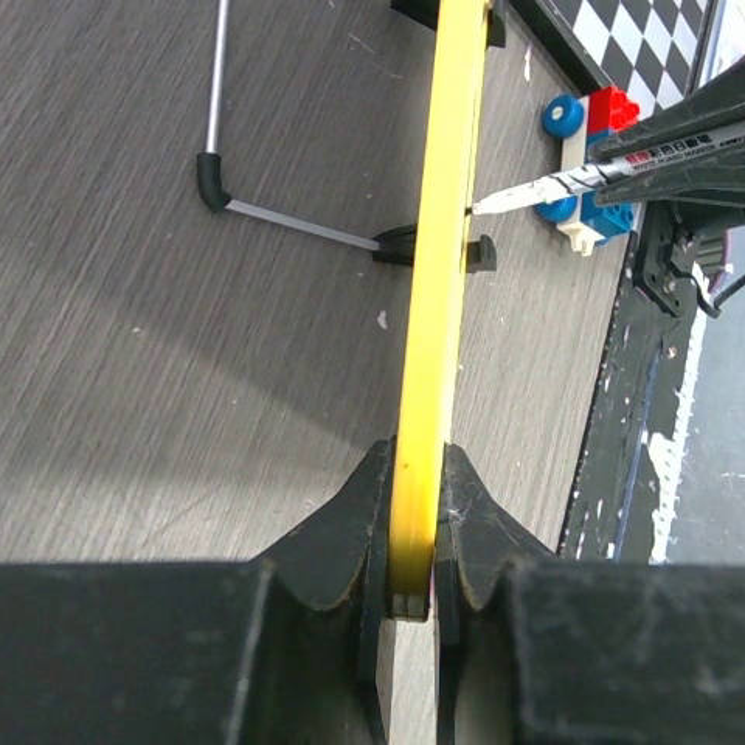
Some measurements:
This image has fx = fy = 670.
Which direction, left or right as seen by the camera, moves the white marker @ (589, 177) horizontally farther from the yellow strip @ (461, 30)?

right

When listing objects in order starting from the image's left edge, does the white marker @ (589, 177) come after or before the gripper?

after

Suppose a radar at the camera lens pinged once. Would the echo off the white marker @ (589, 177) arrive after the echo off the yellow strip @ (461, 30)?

yes

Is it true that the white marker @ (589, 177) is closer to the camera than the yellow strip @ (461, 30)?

no

